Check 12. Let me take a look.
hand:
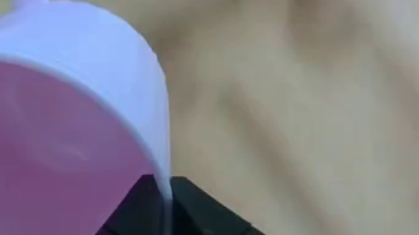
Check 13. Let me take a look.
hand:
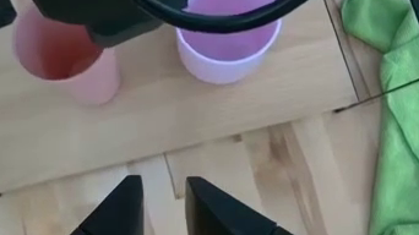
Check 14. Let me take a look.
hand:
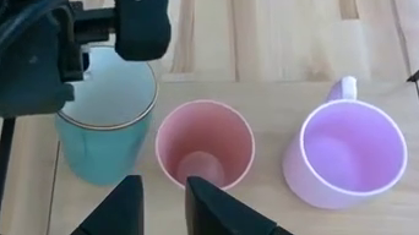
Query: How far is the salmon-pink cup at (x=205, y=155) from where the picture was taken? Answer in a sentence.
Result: The distance between the camera and the salmon-pink cup at (x=205, y=155) comes out to 43.1 centimeters.
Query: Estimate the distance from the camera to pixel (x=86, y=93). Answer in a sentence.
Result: Pixel (x=86, y=93) appears at a camera distance of 32.7 centimeters.
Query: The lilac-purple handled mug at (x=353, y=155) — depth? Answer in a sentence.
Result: Looking through the camera, the lilac-purple handled mug at (x=353, y=155) is about 43.4 centimeters away.
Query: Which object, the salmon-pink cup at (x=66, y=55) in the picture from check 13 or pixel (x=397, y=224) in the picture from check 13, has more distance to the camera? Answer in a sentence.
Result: Depth comparison of the salmon-pink cup at (x=66, y=55) in the picture from check 13 and pixel (x=397, y=224) in the picture from check 13: the farther is pixel (x=397, y=224) in the picture from check 13.
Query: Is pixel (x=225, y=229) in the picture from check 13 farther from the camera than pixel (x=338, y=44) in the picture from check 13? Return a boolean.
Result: false
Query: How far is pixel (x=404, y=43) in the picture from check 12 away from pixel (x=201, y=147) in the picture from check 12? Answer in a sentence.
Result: From pixel (x=404, y=43) in the picture from check 12 to pixel (x=201, y=147) in the picture from check 12 it is 15.4 centimeters.
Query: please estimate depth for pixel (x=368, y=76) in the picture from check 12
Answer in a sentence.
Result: From where the picture was taken, pixel (x=368, y=76) in the picture from check 12 is about 29.3 centimeters away.
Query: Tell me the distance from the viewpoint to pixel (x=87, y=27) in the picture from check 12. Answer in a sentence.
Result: The estimated depth of pixel (x=87, y=27) in the picture from check 12 from the camera is 11.5 centimeters.
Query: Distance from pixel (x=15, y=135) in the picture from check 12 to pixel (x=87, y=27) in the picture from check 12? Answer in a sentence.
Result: The estimated distance from pixel (x=15, y=135) in the picture from check 12 to pixel (x=87, y=27) in the picture from check 12 is 5.4 centimeters.
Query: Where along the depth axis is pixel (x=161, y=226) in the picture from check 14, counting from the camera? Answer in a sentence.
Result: Pixel (x=161, y=226) in the picture from check 14 sits 41.3 centimeters from the camera.
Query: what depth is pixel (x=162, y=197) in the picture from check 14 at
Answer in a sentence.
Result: The z-distance from the camera to pixel (x=162, y=197) in the picture from check 14 is 42.4 centimeters.
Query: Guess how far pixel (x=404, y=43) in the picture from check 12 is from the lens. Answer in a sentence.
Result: The camera is separated from pixel (x=404, y=43) in the picture from check 12 by 29.7 centimeters.
